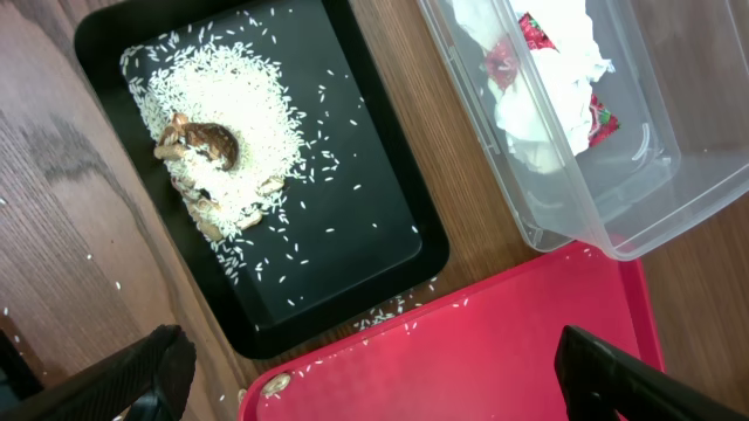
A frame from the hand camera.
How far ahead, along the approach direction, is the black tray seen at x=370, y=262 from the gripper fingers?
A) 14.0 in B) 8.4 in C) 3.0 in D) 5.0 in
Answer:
B
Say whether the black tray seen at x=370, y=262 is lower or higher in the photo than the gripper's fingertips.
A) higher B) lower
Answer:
A
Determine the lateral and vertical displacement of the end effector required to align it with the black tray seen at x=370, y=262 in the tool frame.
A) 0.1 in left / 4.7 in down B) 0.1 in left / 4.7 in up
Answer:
A
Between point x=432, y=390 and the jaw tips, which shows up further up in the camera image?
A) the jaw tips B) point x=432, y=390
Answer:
A
